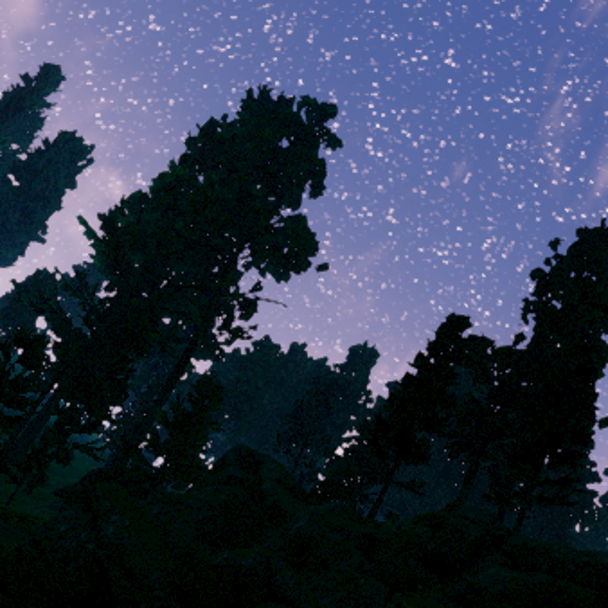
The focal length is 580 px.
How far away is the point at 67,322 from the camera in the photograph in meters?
66.2

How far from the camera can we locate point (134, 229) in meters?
73.0

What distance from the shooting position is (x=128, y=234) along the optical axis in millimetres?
79622

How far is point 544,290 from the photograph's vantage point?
208ft

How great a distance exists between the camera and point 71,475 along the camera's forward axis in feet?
236

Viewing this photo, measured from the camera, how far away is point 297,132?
272ft

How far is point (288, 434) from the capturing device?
77.2 meters

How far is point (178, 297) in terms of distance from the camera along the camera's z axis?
76.7 metres
